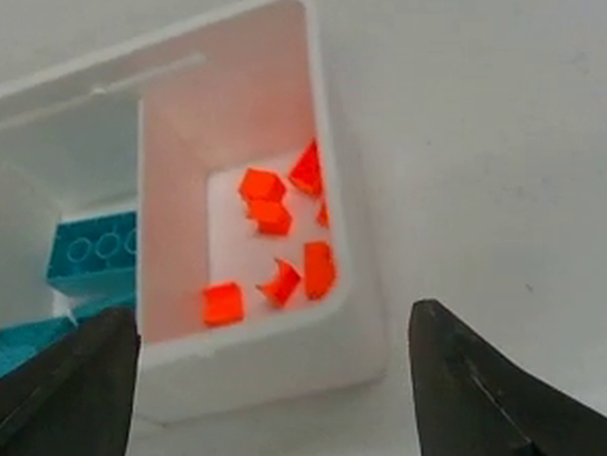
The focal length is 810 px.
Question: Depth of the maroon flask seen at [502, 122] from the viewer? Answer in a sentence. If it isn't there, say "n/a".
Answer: n/a

